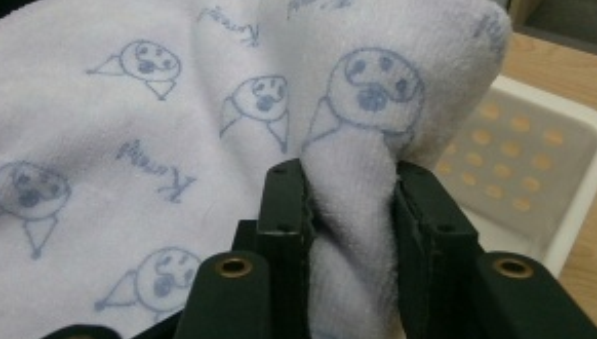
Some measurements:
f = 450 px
**Question:** Compare the depth of pixel (99, 91) and pixel (438, 247). Which is farther?
**Answer:** pixel (99, 91)

**Question:** Depth-wise, the towel at (78, 190) or pixel (234, 255): which comes first?
**Answer:** pixel (234, 255)

**Question:** Based on this photo, what's the distance between the towel at (78, 190) and pixel (99, 91)? No need to be exact.
**Answer:** 3 cm

**Question:** What is the depth value of pixel (210, 23)? No need to be exact.
**Answer:** 15 cm

**Question:** distance pixel (220, 187) and pixel (438, 247)
No need to be exact.
**Answer:** 6 cm

**Question:** Estimate depth: pixel (329, 249). No need to be exact.
**Answer:** 9 cm

**Question:** Camera-to-pixel (360, 144) range? No need to be exact.
**Answer:** 9 cm

